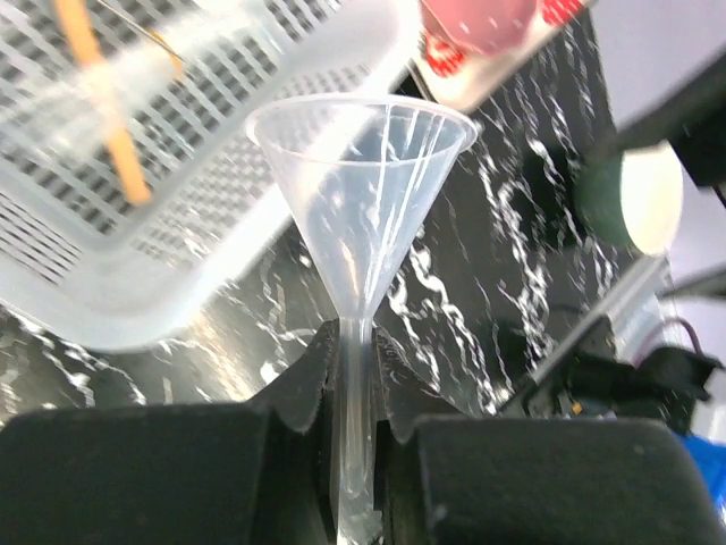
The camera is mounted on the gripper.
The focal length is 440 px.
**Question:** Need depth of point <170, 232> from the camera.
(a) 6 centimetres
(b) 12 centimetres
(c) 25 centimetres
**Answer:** (c)

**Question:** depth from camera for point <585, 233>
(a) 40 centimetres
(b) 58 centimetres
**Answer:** (b)

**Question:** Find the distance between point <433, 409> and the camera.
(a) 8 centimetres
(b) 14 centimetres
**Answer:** (a)

